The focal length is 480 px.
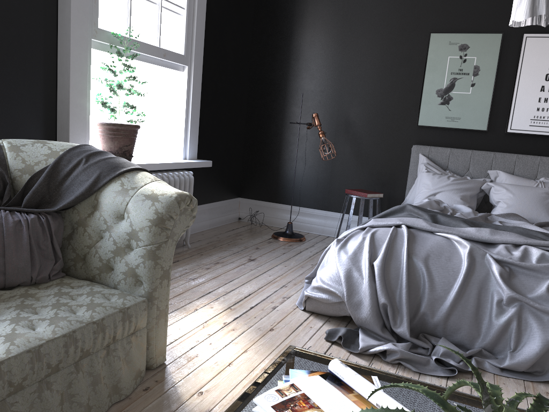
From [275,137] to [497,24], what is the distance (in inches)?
116

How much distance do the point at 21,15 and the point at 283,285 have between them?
285cm

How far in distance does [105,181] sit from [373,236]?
6.28 feet

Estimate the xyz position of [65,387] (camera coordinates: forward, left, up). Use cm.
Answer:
(197, 87, -71)

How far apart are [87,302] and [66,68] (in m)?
2.20

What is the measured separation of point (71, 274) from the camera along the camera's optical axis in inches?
104

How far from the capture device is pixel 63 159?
2607 millimetres

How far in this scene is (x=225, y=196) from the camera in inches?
254

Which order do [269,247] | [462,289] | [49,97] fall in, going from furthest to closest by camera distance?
1. [269,247]
2. [49,97]
3. [462,289]

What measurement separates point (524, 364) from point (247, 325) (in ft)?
5.64

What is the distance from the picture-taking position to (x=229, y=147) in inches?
250

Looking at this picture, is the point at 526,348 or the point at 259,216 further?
the point at 259,216

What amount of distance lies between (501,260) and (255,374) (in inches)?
69.1

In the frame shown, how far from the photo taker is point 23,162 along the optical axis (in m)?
2.56

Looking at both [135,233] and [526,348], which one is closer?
[135,233]

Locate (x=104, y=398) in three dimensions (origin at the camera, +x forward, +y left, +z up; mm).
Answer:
(2129, 762, -821)

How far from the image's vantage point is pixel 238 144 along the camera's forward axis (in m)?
6.58

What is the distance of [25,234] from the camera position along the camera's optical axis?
2.35 metres

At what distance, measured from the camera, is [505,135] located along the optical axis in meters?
5.37

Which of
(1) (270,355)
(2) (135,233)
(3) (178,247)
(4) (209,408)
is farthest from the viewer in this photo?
(3) (178,247)

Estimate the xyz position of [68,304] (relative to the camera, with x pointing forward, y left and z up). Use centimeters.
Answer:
(216, 94, -40)

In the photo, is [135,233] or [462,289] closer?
[135,233]

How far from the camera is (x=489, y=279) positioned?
3.09 meters
